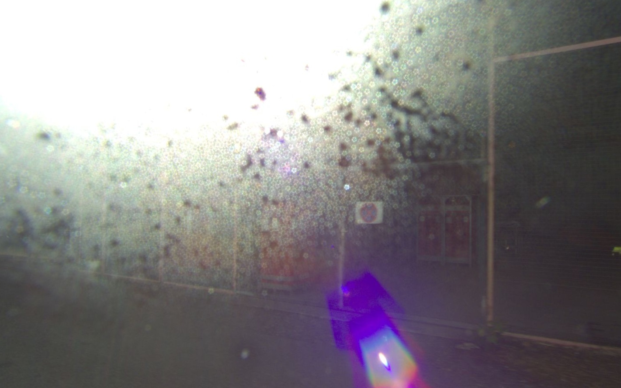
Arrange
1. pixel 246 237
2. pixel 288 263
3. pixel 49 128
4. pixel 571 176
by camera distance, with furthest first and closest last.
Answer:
pixel 49 128 > pixel 571 176 > pixel 246 237 > pixel 288 263

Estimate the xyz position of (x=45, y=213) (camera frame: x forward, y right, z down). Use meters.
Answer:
(17.53, -10.86, 0.78)

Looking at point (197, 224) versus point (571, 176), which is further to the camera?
point (571, 176)

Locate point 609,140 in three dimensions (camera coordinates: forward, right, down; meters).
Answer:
(16.03, 11.12, -1.90)

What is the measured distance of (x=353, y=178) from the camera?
31.7ft

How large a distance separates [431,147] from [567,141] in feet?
17.2

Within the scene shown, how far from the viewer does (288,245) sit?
7.26 meters

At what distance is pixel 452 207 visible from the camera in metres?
11.7

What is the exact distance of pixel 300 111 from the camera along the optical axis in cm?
1524

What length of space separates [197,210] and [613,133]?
1507cm

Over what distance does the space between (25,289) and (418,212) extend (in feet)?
31.1

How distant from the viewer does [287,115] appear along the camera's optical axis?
15828 millimetres

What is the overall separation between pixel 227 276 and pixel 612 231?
14.2 meters

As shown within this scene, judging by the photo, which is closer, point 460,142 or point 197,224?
point 197,224

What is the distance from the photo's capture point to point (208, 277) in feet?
25.9

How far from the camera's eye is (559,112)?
13713 millimetres

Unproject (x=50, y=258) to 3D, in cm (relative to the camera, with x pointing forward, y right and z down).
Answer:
(1117, -682, 162)

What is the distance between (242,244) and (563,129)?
13.3 m

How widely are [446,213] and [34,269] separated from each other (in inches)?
413

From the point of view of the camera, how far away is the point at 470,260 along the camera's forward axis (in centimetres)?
1141

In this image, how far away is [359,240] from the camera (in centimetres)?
985

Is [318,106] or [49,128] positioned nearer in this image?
[318,106]

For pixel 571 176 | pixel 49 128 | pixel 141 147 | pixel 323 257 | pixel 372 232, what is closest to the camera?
pixel 323 257
